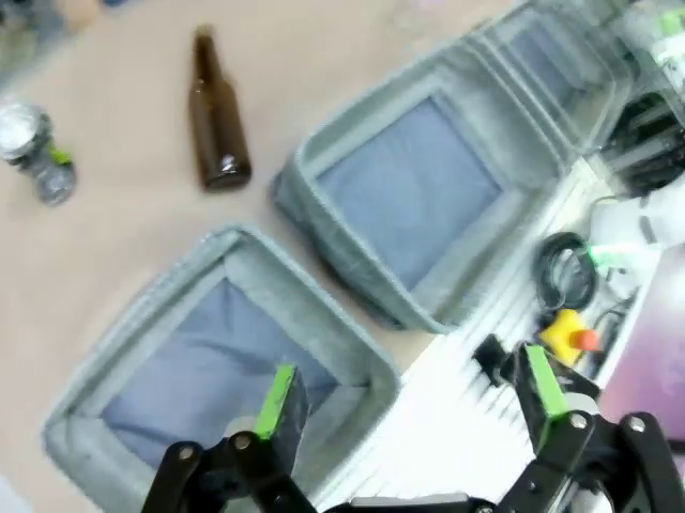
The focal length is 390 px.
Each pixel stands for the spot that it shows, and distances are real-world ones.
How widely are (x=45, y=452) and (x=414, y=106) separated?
549mm

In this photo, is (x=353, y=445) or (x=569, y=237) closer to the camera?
(x=353, y=445)

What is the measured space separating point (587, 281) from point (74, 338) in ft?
2.761

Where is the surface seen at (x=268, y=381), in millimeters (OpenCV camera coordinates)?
(-77, 121, 378)

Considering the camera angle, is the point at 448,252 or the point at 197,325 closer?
the point at 197,325

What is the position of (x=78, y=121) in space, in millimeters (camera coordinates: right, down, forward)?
(-314, -168, 364)

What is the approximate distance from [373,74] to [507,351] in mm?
494

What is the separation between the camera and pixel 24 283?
1.058 ft

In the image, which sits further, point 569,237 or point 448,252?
point 569,237

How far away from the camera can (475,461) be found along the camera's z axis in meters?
0.569

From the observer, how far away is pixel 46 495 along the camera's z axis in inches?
11.16

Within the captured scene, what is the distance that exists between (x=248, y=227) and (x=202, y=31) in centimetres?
30.5

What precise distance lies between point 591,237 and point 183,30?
0.802m

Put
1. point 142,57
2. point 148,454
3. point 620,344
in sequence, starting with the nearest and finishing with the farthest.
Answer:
point 148,454 < point 142,57 < point 620,344

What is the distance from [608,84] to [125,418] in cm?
88.2

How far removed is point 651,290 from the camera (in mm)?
693

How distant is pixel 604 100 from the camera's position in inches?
20.28

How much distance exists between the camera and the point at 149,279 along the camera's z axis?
0.366 m

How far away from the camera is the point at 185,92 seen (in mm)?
404

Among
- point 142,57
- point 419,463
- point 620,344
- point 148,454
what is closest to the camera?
point 148,454

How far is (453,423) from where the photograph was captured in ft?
1.877

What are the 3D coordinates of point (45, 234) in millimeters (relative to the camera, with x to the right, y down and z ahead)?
(-328, -31, 338)

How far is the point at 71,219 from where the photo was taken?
34.9cm
